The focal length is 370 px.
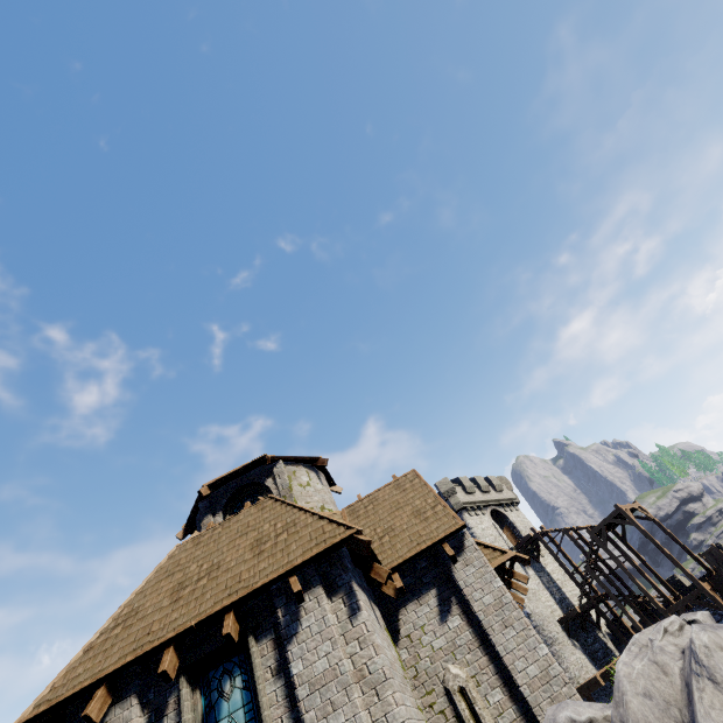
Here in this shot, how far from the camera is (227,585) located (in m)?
7.71

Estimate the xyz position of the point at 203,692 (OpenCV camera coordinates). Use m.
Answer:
(-2.98, 6.41, 6.79)

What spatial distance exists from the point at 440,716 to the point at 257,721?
410cm

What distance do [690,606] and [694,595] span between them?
4443 millimetres

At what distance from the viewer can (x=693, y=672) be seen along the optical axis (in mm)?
4055

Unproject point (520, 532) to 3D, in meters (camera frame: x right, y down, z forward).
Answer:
(15.67, 17.79, 36.34)

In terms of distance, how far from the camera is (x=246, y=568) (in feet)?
26.4

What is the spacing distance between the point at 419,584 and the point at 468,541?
68.0 inches

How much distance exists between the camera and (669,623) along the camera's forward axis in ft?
17.0

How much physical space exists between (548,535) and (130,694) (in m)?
36.3

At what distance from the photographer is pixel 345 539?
754cm

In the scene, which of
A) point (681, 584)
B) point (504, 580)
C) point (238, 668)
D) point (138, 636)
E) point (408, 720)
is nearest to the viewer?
point (408, 720)

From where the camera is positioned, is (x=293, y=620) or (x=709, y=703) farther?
(x=293, y=620)

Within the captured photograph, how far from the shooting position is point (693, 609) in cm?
2397

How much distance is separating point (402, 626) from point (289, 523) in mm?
3858

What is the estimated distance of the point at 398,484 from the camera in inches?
521

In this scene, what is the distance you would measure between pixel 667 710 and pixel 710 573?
3180 centimetres

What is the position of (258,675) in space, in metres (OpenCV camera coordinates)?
(-1.87, 5.86, 6.55)

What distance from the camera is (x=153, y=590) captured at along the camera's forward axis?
883cm

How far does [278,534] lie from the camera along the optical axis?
880 centimetres

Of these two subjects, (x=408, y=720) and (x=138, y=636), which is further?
(x=138, y=636)

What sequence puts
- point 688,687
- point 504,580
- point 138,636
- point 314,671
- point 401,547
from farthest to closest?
1. point 504,580
2. point 401,547
3. point 138,636
4. point 314,671
5. point 688,687

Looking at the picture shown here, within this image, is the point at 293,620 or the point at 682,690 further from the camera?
the point at 293,620
